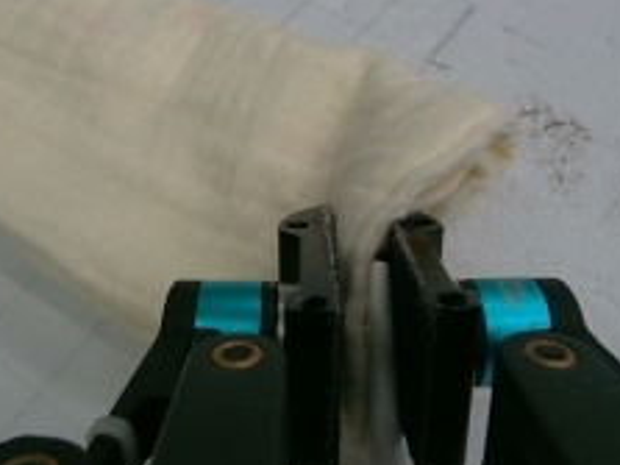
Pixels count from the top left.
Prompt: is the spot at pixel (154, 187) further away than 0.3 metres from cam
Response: No

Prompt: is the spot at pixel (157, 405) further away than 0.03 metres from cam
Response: Yes

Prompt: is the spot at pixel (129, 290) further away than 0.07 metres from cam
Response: Yes

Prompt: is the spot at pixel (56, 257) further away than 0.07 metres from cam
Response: Yes

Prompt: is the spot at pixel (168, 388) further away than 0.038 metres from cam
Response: Yes

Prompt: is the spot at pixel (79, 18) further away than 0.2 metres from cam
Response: No

